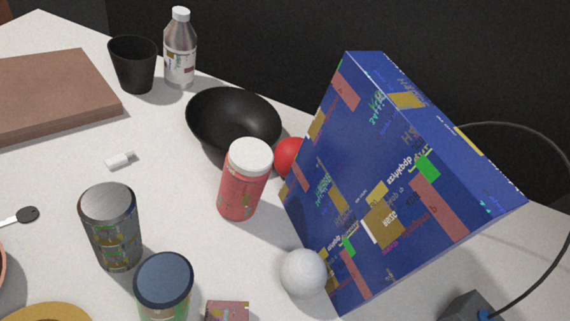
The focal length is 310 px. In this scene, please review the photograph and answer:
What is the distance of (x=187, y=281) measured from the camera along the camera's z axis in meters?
0.285

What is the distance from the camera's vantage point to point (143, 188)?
47.9 centimetres

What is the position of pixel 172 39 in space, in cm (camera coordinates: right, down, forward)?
(-20.5, -22.0, 56.2)

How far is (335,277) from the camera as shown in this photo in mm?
427

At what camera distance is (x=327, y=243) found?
43.0 cm

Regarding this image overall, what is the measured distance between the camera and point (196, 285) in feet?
1.350

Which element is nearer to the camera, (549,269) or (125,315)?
(125,315)

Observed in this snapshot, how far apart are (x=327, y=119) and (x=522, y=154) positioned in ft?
2.825

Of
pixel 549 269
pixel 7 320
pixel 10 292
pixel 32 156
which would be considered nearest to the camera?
pixel 7 320

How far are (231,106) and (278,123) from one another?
0.110m

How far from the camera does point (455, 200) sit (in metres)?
0.253

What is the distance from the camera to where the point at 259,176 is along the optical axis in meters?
0.405

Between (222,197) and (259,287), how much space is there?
13.6 centimetres

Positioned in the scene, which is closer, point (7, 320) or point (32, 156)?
point (7, 320)

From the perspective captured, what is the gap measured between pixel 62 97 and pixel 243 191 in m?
0.357

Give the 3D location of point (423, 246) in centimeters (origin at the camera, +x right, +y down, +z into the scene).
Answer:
(13.0, 8.0, 28.9)

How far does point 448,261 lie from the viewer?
55.5 centimetres

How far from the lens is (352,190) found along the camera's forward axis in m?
0.364

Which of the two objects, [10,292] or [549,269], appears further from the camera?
[549,269]

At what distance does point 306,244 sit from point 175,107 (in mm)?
365

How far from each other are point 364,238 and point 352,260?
44 millimetres

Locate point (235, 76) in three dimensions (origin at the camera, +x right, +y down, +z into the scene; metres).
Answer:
(-0.155, -0.263, 0.972)

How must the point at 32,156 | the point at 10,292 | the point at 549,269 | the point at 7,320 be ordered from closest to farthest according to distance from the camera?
the point at 7,320 < the point at 10,292 < the point at 549,269 < the point at 32,156
